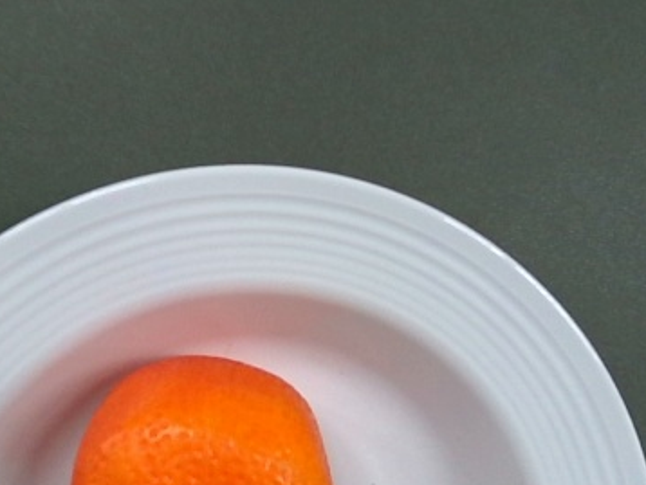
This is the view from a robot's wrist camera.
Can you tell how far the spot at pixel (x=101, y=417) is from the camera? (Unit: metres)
0.158 m
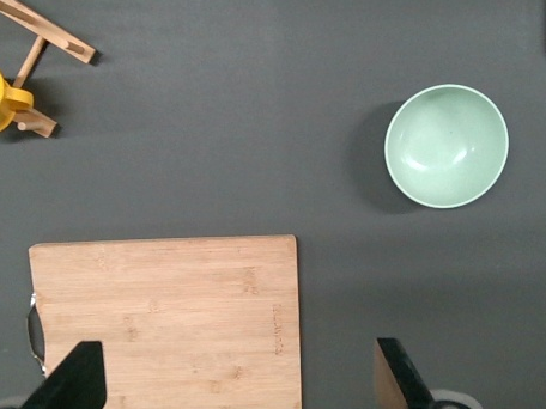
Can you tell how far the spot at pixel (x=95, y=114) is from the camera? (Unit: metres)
0.554 m
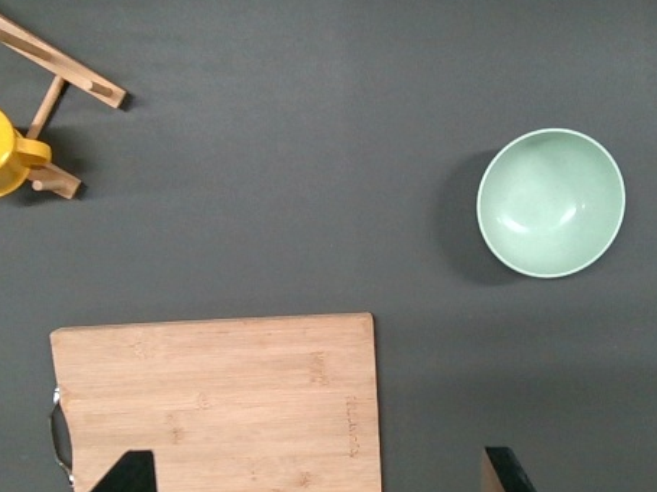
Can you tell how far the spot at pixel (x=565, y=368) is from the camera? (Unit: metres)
0.571 m
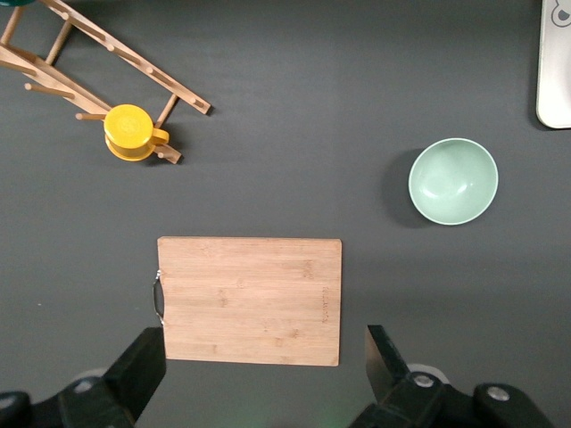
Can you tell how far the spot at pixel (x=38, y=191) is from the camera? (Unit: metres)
0.641 m
